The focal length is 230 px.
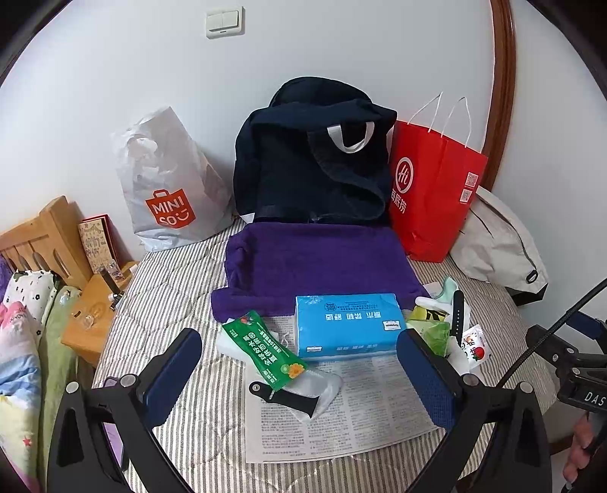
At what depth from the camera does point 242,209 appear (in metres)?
0.529

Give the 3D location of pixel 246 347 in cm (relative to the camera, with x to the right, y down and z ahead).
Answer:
(-7.2, 11.2, 29.4)

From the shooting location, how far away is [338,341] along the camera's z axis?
283mm

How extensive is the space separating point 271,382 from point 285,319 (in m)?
0.124

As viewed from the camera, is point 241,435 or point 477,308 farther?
point 477,308

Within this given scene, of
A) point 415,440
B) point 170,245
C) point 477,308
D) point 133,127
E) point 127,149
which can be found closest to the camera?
point 415,440

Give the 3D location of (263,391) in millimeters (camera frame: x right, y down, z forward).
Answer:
(-49, 171, 277)

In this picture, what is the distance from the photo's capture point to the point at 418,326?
1.010 feet

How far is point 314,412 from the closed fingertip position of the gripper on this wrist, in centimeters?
20.4

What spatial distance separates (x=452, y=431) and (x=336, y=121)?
44.1 centimetres

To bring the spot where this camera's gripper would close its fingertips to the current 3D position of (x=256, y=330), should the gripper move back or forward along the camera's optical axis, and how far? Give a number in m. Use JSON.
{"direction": "forward", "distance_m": 0.188}

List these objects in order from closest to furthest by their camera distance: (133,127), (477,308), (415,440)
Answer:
(415,440)
(133,127)
(477,308)

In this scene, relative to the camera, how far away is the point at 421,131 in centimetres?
37.5

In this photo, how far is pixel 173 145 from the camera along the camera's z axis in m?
0.319

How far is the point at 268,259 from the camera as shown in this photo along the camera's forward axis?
468 millimetres

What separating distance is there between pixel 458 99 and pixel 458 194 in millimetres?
378

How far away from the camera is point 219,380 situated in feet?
0.944

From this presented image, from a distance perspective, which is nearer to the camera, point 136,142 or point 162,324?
point 136,142

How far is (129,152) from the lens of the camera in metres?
0.286

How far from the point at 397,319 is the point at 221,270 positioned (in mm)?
336

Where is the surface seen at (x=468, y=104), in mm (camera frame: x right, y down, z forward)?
(506, -481, 434)

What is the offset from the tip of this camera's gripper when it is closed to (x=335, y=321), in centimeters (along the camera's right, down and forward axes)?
(4.8, 4.2, 17.2)

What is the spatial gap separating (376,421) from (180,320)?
13.72 inches

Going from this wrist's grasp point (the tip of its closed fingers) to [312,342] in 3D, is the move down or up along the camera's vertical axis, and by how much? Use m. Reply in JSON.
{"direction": "down", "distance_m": 0.064}

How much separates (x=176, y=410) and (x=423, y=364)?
1.052 feet

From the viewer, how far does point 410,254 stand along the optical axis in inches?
18.87

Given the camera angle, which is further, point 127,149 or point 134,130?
point 127,149
